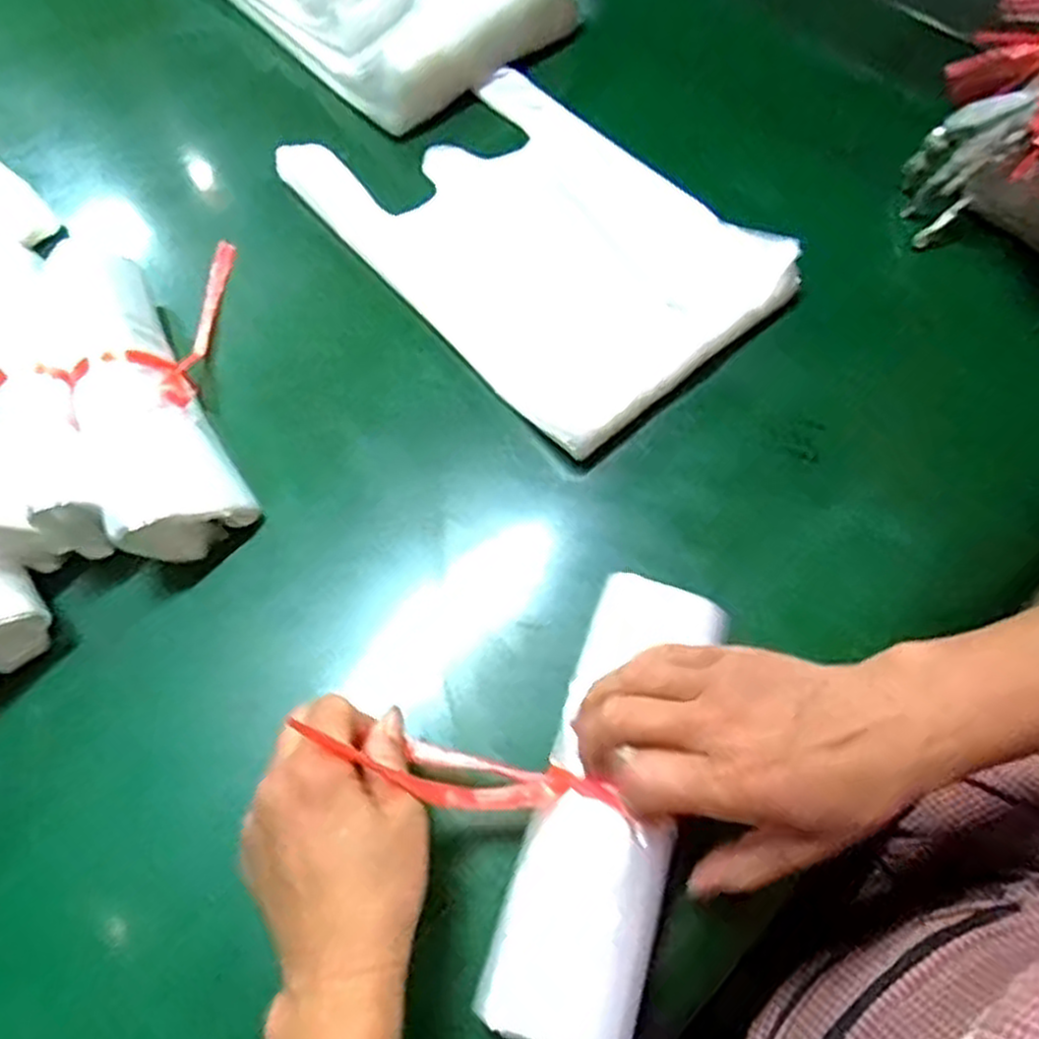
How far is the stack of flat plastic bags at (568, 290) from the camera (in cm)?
52.4
